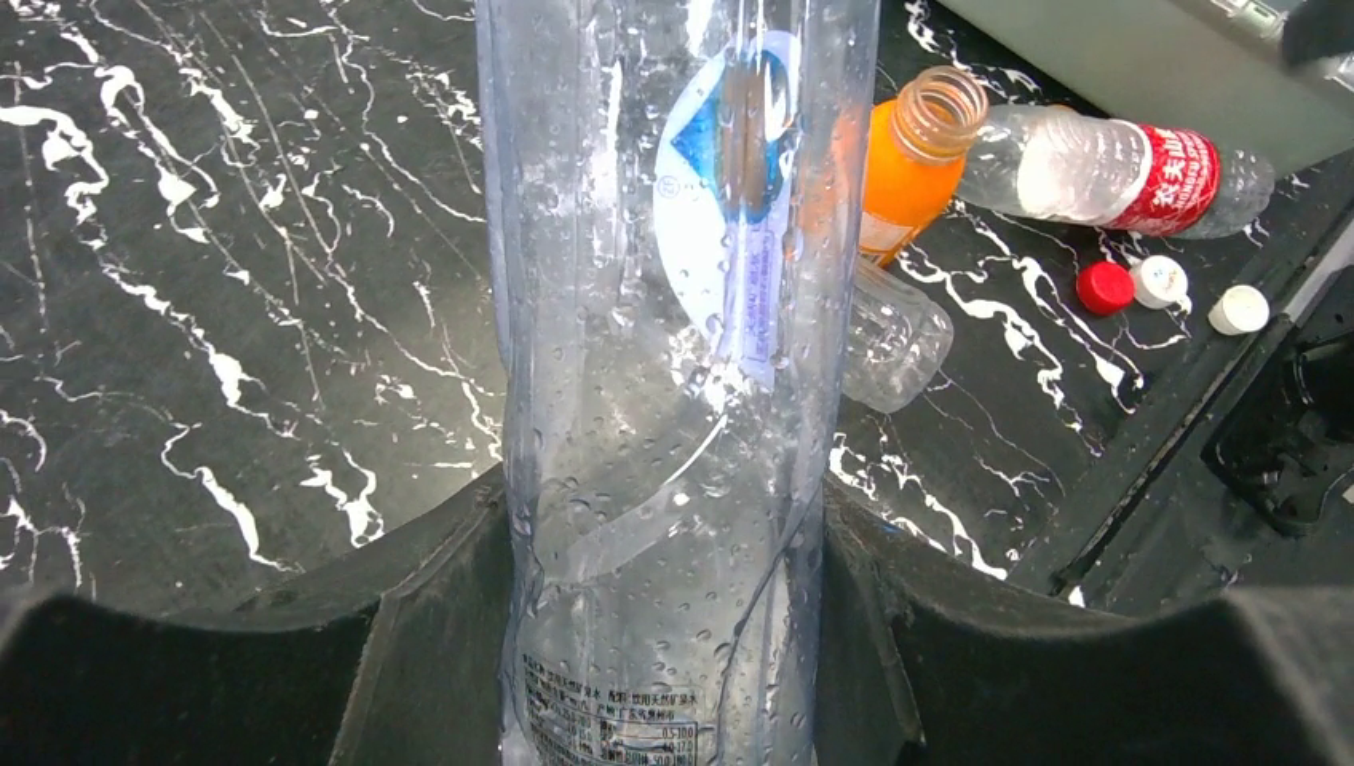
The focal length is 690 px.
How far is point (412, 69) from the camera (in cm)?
40.1
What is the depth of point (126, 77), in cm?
37.2
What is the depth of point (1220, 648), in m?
0.034
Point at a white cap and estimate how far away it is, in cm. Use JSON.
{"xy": [1158, 275], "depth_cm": 42.5}
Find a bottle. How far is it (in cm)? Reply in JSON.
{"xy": [1064, 166], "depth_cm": 39.3}
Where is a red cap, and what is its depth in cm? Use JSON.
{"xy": [1102, 280], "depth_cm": 41.7}
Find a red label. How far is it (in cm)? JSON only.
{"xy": [1177, 192], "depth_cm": 39.3}
